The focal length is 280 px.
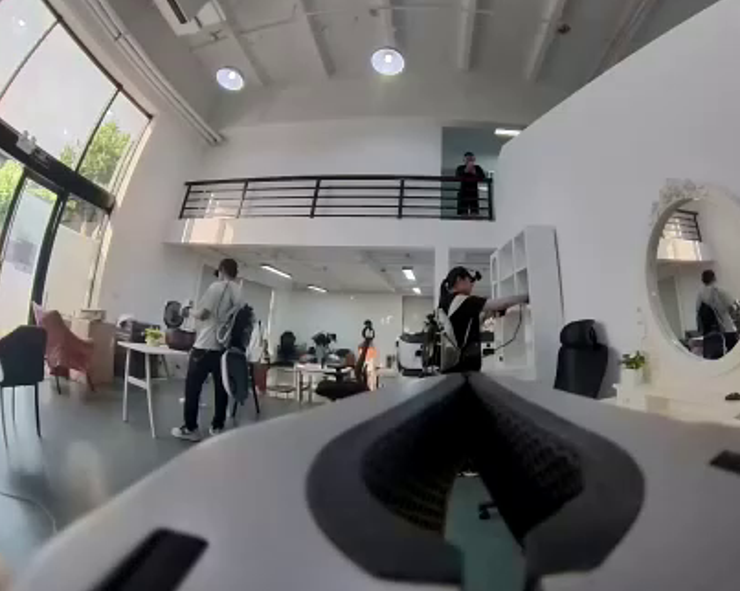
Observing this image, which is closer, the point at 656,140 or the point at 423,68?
the point at 656,140

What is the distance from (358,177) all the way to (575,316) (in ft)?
12.524

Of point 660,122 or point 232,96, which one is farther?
point 232,96

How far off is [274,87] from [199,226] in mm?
3042

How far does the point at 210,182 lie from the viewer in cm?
501.2

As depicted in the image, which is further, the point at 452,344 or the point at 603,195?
the point at 452,344

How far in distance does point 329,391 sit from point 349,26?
5.198 m

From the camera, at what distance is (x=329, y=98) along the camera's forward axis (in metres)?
4.570

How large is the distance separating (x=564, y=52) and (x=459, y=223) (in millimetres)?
3494

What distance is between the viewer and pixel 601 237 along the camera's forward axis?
42.87 inches

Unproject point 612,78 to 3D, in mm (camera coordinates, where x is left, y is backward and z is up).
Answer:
(-1186, -783, 1114)

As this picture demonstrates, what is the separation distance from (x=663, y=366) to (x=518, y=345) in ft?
5.220

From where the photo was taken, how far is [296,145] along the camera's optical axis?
185.76 inches

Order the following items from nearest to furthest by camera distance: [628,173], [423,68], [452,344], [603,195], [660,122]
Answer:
[660,122], [628,173], [603,195], [452,344], [423,68]

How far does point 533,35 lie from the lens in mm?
2673

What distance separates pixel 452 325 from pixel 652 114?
1703 millimetres

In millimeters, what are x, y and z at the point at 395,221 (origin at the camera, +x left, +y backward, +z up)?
(-353, -4050, 1096)

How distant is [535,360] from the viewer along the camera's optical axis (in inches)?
64.34

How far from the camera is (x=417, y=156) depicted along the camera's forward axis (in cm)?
418.4

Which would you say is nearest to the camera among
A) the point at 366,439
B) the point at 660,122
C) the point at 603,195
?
the point at 366,439

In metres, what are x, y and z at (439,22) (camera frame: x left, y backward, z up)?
(-0.773, -2.982, 4.190)

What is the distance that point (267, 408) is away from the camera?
11.938 ft

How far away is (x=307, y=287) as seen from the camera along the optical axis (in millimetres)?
6296
